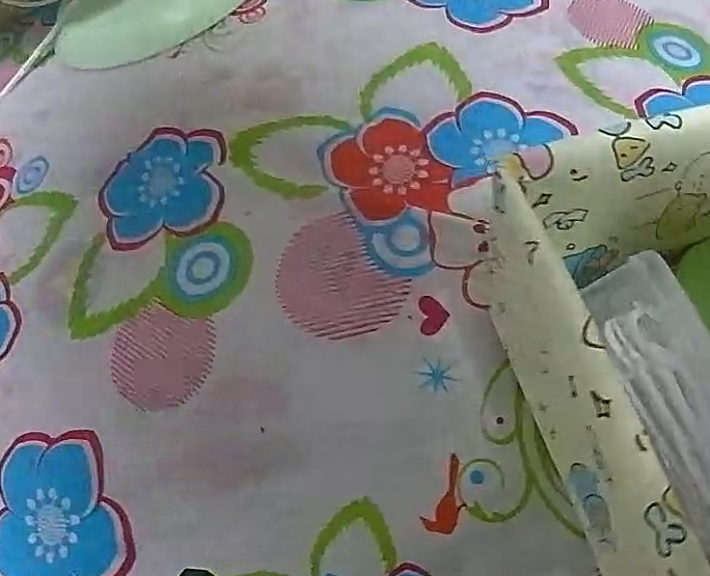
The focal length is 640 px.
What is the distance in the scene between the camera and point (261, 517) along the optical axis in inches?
9.42

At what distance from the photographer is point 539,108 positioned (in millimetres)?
311

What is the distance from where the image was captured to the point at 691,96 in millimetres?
304

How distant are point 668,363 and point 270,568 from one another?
0.540ft

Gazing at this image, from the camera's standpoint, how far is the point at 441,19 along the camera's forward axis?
0.358 m

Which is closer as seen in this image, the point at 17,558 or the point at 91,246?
the point at 17,558

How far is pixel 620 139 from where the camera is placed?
175 mm

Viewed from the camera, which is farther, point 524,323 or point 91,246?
point 91,246

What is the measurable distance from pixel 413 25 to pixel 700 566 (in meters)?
0.330

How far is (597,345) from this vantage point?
14.6 cm

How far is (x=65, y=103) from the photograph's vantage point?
392mm

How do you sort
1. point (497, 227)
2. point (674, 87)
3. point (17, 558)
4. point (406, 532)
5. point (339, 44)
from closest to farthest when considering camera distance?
point (497, 227)
point (406, 532)
point (17, 558)
point (674, 87)
point (339, 44)

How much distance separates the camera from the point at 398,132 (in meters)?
0.318

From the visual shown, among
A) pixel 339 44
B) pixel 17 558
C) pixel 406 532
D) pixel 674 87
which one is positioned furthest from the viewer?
pixel 339 44

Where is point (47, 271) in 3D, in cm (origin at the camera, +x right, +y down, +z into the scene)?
(-17.0, -1.5, 32.3)

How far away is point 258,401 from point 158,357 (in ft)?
0.184

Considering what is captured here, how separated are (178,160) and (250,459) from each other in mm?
174

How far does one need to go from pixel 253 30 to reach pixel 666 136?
28.8 centimetres

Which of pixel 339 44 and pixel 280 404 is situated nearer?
pixel 280 404

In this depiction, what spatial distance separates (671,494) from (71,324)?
0.281 m

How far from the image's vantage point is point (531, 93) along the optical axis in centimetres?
31.7

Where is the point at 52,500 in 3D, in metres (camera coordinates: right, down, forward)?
(-0.143, 0.090, 0.260)

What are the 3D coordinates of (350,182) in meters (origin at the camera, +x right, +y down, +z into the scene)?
(-0.003, -0.052, 0.309)
